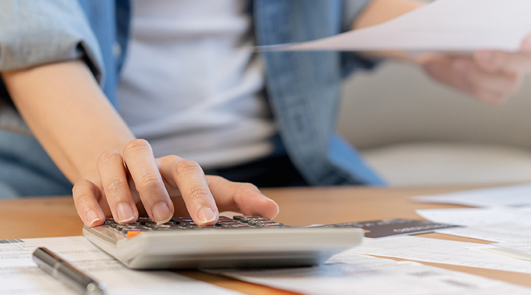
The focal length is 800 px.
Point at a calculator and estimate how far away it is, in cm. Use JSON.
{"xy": [220, 244], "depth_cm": 48.2}
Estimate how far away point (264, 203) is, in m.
0.636
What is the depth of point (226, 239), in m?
0.481
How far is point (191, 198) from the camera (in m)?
0.587
